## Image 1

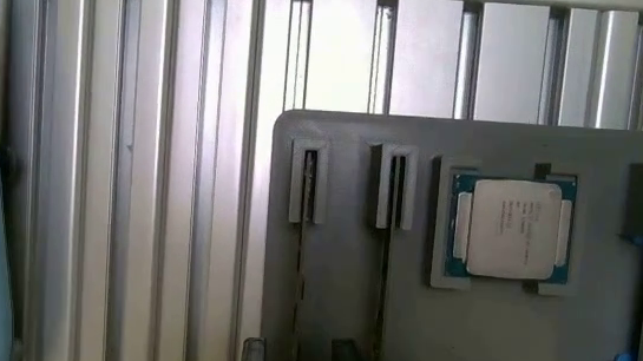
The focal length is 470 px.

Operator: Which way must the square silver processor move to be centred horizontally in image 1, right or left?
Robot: Left
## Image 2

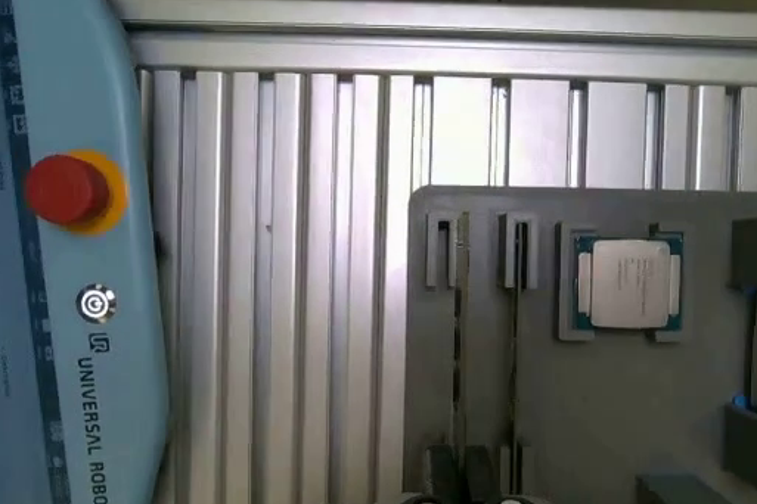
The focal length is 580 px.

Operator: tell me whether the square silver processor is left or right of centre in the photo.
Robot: Right
